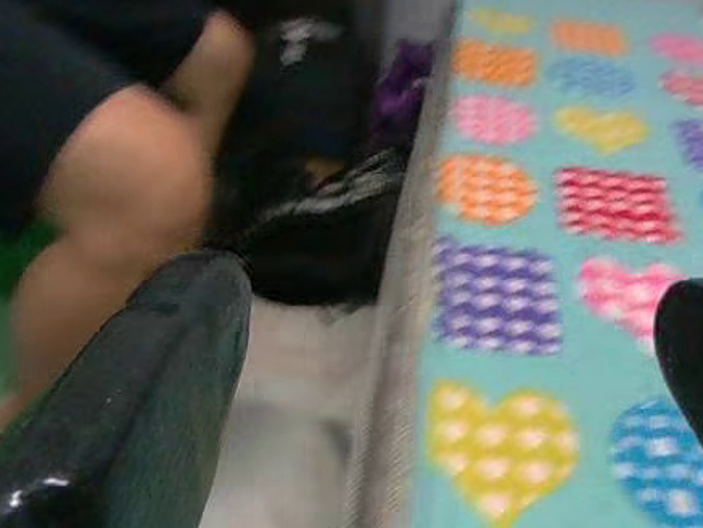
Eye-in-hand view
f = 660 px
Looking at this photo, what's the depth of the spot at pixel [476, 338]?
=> Estimated at 567 millimetres.
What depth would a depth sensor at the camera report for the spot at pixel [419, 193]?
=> The camera is 778 millimetres from the spot at pixel [419, 193].
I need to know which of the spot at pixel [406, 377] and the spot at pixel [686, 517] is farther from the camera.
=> That's the spot at pixel [406, 377].
